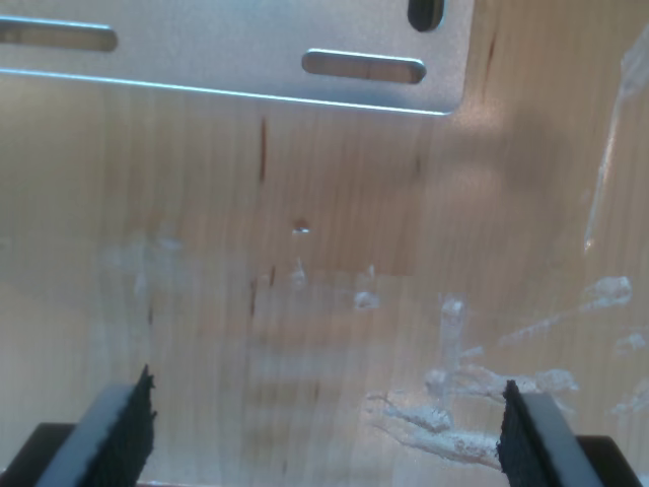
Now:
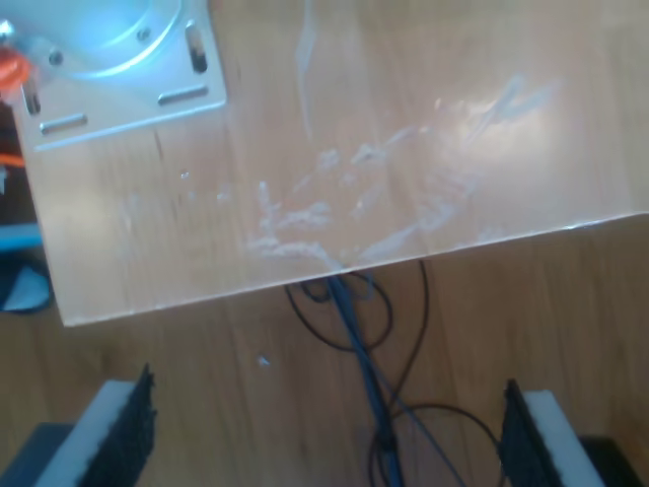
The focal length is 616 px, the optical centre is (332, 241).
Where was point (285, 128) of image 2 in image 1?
[551, 201]
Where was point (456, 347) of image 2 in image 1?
hidden
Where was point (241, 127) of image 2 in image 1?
[460, 169]
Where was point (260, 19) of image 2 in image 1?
out of view
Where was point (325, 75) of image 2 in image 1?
out of view
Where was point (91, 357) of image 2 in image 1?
out of view
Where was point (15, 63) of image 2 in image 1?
out of view
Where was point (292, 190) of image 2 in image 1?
[516, 329]
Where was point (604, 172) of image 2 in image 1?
out of view
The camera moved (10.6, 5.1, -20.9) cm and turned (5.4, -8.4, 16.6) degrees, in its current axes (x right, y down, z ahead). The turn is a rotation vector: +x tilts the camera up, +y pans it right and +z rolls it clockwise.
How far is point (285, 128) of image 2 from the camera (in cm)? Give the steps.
Same point in image 1: (551, 201)
Lens distortion: small
Corrected for the turn = (551, 201) rotated by (-5.4, 8.4, -16.6) degrees = (642, 180)
Disparity in x = 642 - 285 = 357 px
Pixels from centre = 642 - 332 = 310 px
Depth = (focal length × move right - pixels from centre × move ahead) / disparity = (616 × 10.6 - 310 × (-20.9)) / 357 = (6529.6 - (-6479)) / 357 = 13008.6 / 357 = 36.4 cm
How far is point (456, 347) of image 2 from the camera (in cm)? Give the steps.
Same point in image 1: hidden, so can't triangulate
Estimated depth ≈ 112.0 cm
